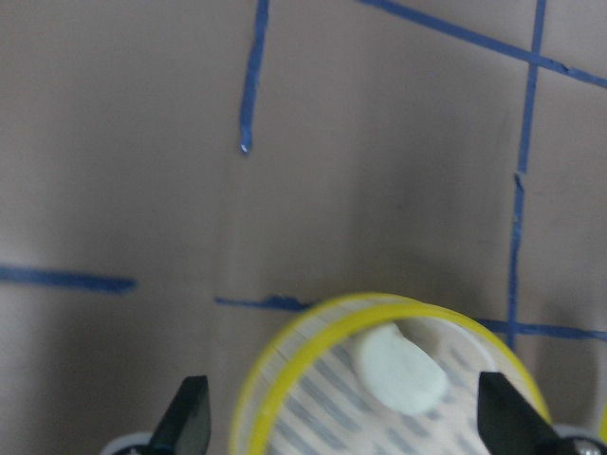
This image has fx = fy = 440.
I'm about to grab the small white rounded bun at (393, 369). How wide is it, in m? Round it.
0.04

